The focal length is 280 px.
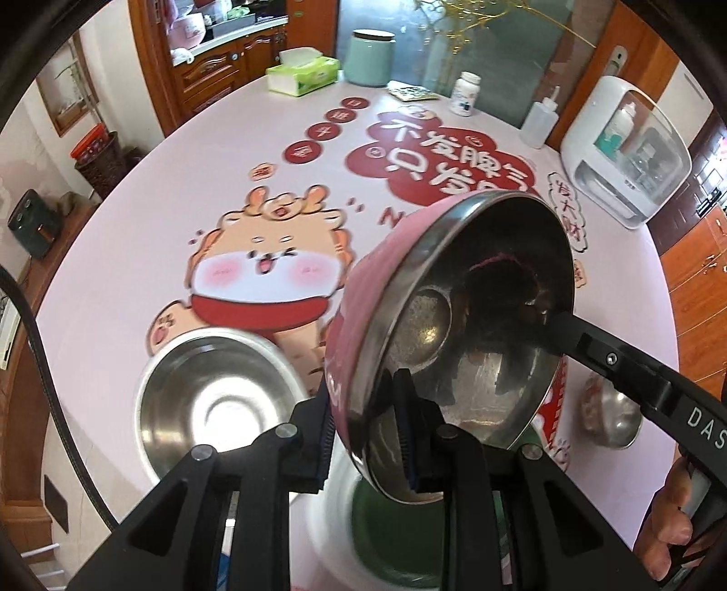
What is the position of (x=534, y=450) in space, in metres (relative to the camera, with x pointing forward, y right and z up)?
(0.061, 0.049, -0.040)

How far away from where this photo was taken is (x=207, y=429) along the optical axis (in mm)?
204

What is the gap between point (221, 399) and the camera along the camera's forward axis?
0.215m

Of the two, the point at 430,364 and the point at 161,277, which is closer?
the point at 430,364

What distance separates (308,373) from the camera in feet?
0.776

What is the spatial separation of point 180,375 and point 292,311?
120mm

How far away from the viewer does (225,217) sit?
0.296m

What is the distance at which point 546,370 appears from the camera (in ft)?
0.434

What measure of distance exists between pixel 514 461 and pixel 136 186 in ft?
1.773

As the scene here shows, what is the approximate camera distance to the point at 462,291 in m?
0.139

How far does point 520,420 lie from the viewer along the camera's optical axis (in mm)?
139

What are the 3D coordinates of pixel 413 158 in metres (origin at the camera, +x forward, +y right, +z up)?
(0.373, 0.078, 0.226)

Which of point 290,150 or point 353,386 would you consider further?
point 290,150

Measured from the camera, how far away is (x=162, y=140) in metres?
0.908

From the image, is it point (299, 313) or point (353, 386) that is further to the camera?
point (299, 313)

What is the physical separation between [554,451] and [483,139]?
531mm

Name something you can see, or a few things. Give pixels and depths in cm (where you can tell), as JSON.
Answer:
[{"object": "large steel bowl", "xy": [218, 405], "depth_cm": 21.4}, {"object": "smaller steel bowl", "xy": [614, 418]}, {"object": "squeeze bottle", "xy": [541, 121], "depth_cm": 40.1}, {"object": "white appliance", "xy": [627, 150]}, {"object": "round table", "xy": [136, 227], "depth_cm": 28.0}, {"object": "tissue box", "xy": [302, 72], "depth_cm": 39.6}]

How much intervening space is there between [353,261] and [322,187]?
119mm
